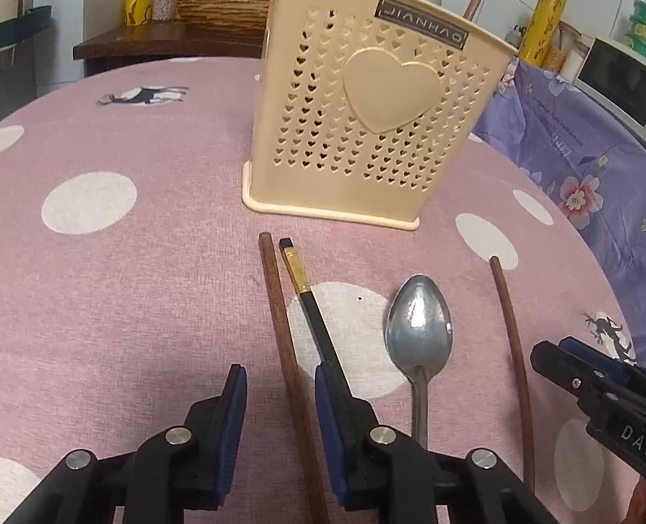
The pink dotted tablecloth at pixel (60, 313) and the black chopstick at pixel (313, 303) are 13.1cm apart.
The brown chopstick at pixel (278, 307) appears at a camera distance of 16.3cm.
The Euclidean distance from the spot at pixel (307, 90) to the brown chopstick at pixel (278, 307) measures 11.4cm.
The distance between the camera and the spot at pixel (307, 90) comes out to 15.9cm.
In camera coordinates, the beige perforated utensil holder at pixel (367, 116) has a depth of 17.5cm.
From where the picture was taken, the spot at pixel (152, 368) is about 12.7cm away.
By my estimate, the pink dotted tablecloth at pixel (60, 313) is 12.7cm from the camera.
